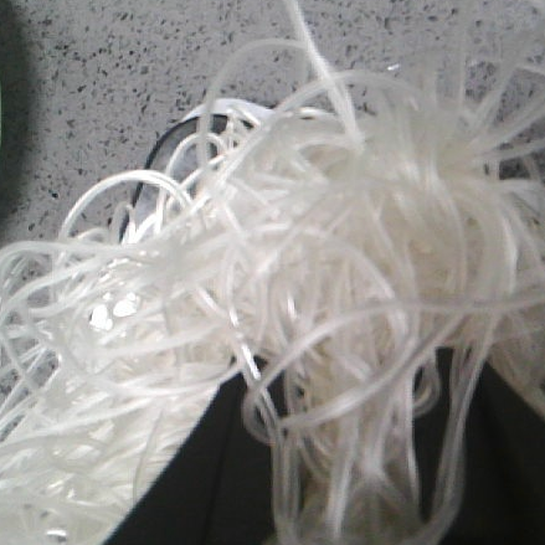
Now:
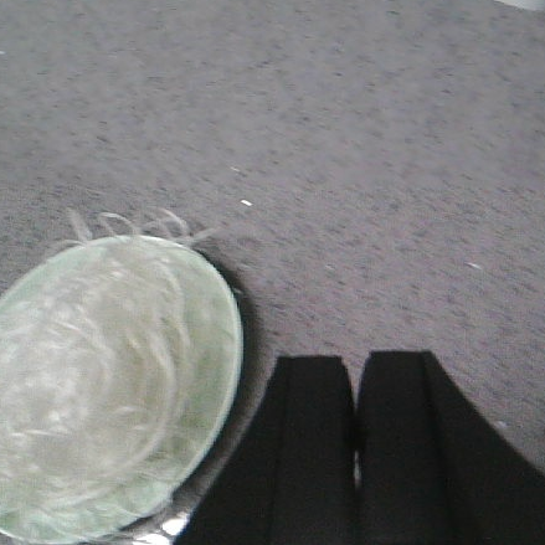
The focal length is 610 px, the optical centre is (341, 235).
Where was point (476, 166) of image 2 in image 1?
out of view
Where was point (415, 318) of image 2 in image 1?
out of view
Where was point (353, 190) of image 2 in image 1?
out of view
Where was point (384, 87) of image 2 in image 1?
out of view
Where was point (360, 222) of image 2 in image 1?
out of view
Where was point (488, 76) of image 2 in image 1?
out of view
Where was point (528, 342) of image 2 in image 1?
out of view
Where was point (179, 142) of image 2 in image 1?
out of view
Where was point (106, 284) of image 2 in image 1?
out of view
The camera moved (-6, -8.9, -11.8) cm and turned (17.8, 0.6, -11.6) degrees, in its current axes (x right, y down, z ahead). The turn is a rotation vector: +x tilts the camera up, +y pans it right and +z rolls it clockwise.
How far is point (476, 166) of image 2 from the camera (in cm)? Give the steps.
Match in image 1: out of view, so can't triangulate
Depth by eye: about 39.8 cm
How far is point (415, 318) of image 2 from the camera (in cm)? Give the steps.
Match in image 1: out of view, so can't triangulate
Depth by eye: about 36.0 cm
